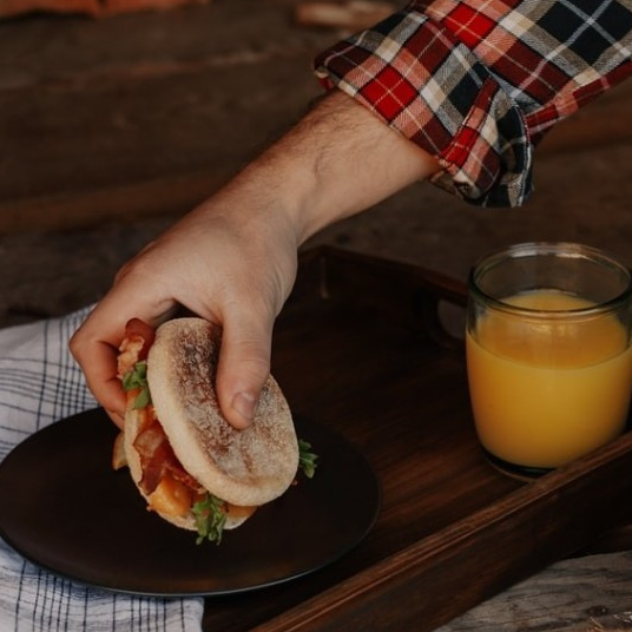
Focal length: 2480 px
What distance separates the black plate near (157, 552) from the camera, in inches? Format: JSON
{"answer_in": 45.8}

